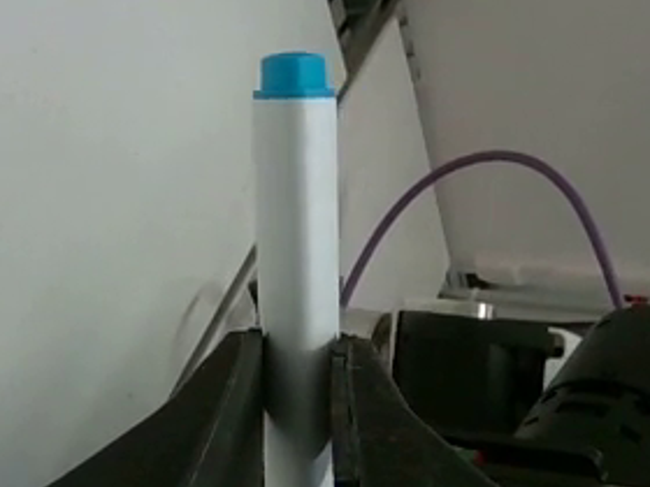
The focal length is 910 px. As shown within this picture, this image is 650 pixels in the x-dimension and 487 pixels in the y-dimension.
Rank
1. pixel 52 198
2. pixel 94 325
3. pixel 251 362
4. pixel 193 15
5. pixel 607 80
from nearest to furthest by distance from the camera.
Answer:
pixel 251 362 → pixel 52 198 → pixel 94 325 → pixel 193 15 → pixel 607 80

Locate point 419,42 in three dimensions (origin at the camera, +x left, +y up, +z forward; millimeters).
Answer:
(-76, 161, 731)

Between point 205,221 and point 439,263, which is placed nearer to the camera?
point 205,221

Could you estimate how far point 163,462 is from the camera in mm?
90

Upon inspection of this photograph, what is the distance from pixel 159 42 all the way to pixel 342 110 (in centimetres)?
21.4

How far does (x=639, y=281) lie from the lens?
2.741ft

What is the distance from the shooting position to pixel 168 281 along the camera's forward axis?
1.496 feet

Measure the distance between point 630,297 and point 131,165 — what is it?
1.857ft

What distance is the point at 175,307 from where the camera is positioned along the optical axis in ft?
1.523

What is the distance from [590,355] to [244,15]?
0.311 m

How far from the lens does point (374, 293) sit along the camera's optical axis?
0.704m

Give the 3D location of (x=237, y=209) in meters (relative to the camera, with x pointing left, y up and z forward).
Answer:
(0.049, 0.019, 0.516)

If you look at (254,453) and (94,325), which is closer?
(254,453)

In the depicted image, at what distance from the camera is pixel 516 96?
0.738 metres

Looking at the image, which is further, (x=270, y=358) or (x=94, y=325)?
(x=94, y=325)

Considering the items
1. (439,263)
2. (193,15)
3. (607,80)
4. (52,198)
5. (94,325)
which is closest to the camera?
(52,198)

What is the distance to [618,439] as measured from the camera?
0.236m

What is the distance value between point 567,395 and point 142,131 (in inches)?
9.79

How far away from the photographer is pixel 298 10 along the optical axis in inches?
22.37

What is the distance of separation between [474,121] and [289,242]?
651 mm

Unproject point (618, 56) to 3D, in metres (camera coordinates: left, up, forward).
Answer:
(-0.222, 0.141, 0.682)

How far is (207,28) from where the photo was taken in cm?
47.5

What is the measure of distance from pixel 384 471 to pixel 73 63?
0.329m
